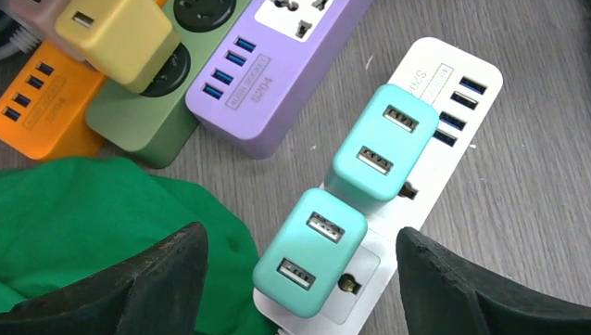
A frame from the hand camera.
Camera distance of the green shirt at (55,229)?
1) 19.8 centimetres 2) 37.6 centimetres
1)
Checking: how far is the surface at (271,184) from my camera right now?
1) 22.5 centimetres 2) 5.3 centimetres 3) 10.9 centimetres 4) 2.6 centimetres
1)
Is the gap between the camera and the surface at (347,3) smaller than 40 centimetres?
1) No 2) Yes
2)
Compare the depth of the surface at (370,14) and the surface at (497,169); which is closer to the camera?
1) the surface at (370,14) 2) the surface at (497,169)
2)
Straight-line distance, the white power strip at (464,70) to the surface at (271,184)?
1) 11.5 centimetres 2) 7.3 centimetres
1)
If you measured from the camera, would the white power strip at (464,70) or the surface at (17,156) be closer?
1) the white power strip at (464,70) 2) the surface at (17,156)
1)
